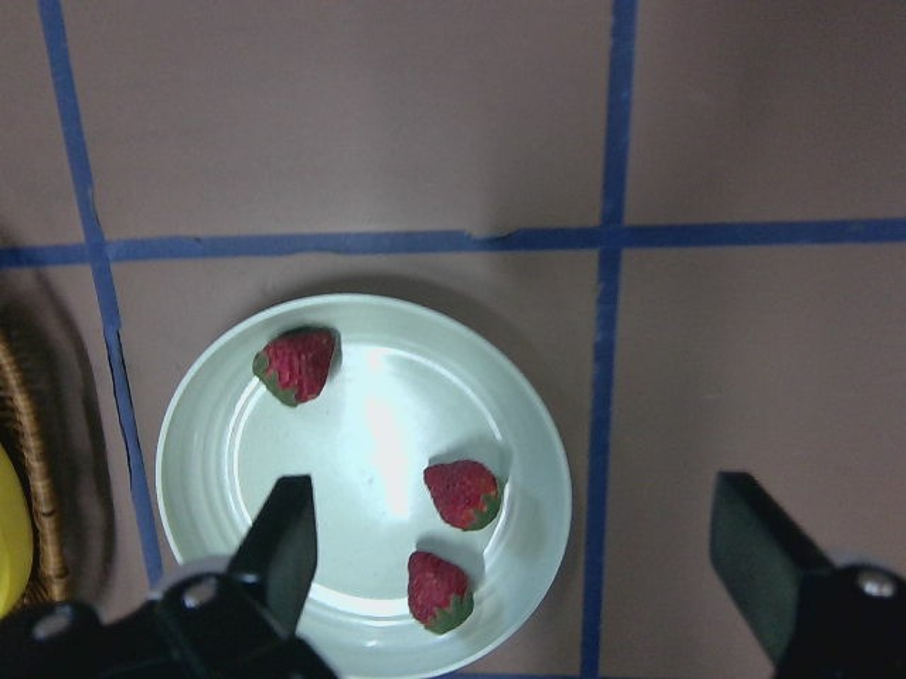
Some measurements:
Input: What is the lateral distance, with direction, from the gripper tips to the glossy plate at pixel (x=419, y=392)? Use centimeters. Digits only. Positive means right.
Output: -3.4
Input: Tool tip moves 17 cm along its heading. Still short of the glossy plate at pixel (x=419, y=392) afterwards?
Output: No.
